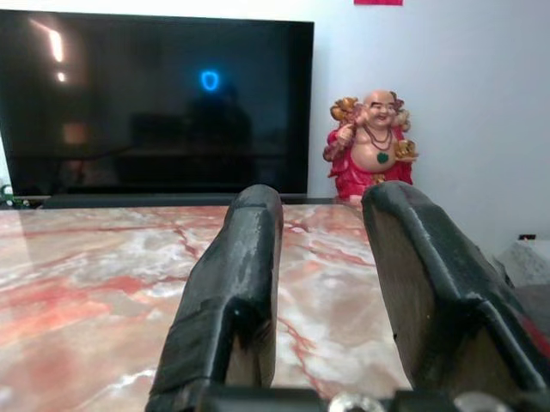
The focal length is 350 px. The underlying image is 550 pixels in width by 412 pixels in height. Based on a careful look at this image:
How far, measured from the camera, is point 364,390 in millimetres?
317

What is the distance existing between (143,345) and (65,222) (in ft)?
1.682

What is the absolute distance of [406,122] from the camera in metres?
1.339

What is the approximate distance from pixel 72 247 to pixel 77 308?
0.736ft

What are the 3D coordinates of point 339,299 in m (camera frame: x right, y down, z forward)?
(0.085, 0.131, 0.466)

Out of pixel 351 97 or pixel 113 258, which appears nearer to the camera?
pixel 113 258

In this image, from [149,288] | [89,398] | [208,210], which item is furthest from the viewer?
[208,210]

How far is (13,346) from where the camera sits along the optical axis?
368mm

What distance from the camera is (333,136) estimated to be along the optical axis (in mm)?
1275

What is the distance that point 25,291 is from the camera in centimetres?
47.4

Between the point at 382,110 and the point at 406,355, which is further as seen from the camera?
the point at 382,110

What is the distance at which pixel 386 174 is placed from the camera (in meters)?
1.319

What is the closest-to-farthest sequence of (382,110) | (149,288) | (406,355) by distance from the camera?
(406,355) < (149,288) < (382,110)

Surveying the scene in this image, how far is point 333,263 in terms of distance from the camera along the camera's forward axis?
22.32 inches

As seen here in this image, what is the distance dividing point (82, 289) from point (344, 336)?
14.36 inches

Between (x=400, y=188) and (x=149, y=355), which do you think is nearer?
(x=400, y=188)

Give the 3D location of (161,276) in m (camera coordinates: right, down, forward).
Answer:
(-0.174, 0.112, 0.518)

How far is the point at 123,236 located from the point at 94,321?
11.36 inches

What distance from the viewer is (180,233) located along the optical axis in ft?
2.258

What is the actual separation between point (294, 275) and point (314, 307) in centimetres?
9.0

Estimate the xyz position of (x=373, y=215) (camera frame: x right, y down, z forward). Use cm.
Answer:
(2.6, 0.3, 9.3)

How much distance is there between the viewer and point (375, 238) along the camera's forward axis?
9.4 cm

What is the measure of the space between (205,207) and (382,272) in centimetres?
80.6
